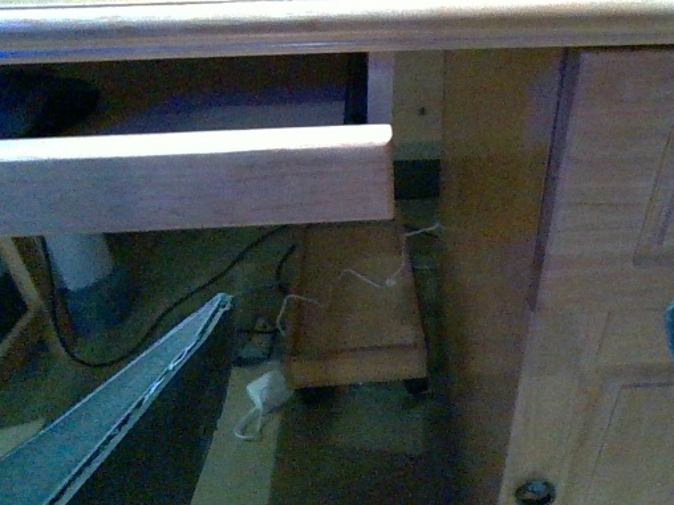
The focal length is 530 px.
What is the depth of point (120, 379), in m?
0.075
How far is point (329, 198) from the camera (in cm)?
25.8
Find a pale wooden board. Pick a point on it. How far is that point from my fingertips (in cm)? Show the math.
Where the fingertips would meet: at (445, 315), depth ≈ 10.0 cm
Pale wooden board: at (316, 174), depth ≈ 25.3 cm
Ahead = object depth − fingertip depth = 25.3 − 10.0 = 15.3 cm
Right of the fingertips ≈ -5.0 cm
Down from the fingertips ≈ -3.3 cm
Straight-line distance = √(ahead² + right² + down²) = √(15.3² + (-5.0)² + (-3.3)²) = 16.4 cm
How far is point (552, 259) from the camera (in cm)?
37.0
